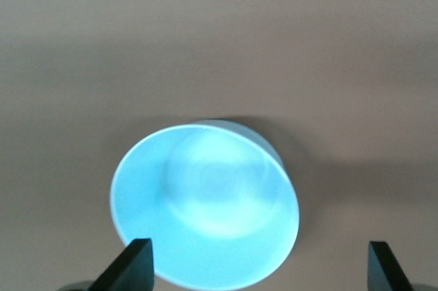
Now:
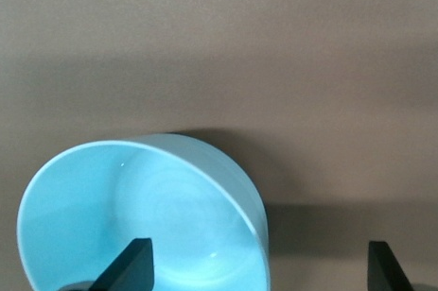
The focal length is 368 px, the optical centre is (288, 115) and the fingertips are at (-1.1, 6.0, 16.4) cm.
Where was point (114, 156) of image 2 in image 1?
[178, 132]
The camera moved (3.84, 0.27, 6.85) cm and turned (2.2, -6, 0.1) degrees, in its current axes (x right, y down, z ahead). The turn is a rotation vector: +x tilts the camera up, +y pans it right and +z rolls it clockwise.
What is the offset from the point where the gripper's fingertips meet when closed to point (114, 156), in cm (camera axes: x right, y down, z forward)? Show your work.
Match in image 1: (178, 132)
Lens distortion: small
With the camera's turn undone = (178, 132) rotated by (-2.2, 6, -0.1) degrees = (219, 146)
Parallax in x = 219 - 114 = 105 px
Pixels from centre = 219 - 288 = -69 px
Depth = (focal length × move right - pixels from centre × move ahead) / parallax = (368 × 3.84 - (-69) × 6.85) / 105 = (1413.12 - (-472.65)) / 105 = 1885.77 / 105 = 18.0 cm
Right of the camera = (x - centre x) × depth / focal length = (114 - 288) × 18.0 / 368 = -8.5 cm
Down from the camera = (y - centre y) × depth / focal length = (156 - 115) × 18.0 / 368 = 2.0 cm
Offset = (right, down, depth) - fingertips = (-8.5, 2.0, 18.0) - (-1.1, 6.0, 16.4) = (-7.4, -4.0, 1.6) cm
Is that point where the fingertips would close? no
